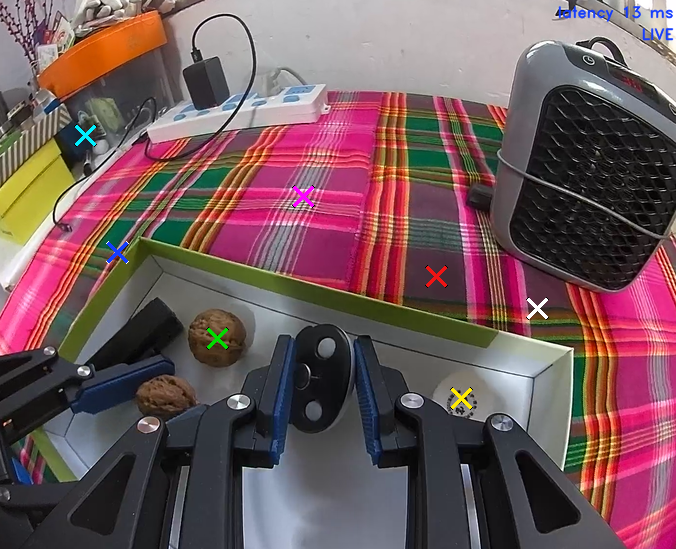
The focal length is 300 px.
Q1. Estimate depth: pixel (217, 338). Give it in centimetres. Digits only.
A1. 12.5

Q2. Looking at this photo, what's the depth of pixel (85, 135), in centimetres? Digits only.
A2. 37.7

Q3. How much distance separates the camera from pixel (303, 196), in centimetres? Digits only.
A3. 21.9

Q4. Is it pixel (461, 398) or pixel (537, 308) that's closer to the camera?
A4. pixel (461, 398)

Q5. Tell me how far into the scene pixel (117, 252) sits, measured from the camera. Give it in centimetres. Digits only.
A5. 20.4

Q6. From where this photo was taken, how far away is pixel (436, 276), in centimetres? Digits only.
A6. 16.4

